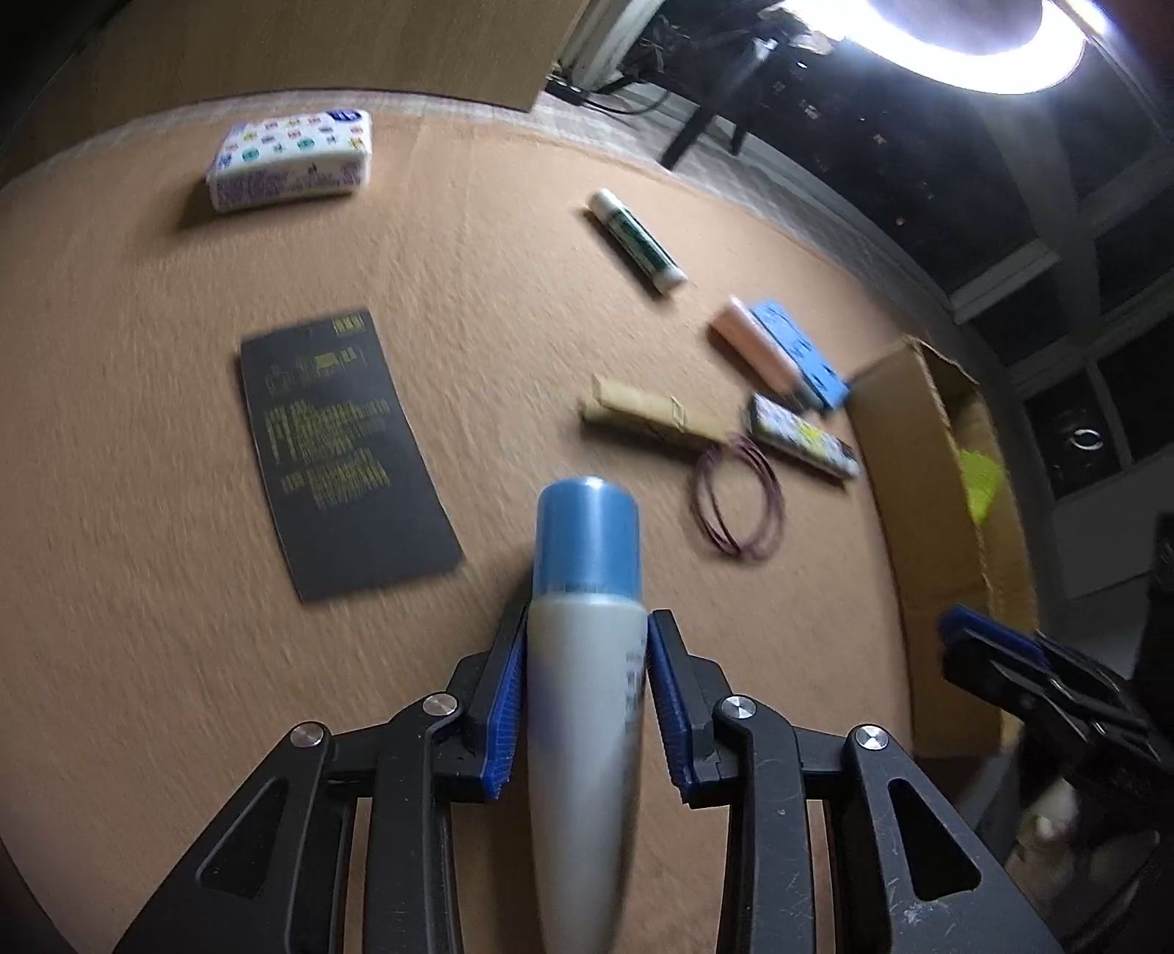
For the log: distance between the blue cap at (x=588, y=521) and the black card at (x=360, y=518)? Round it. 7 cm
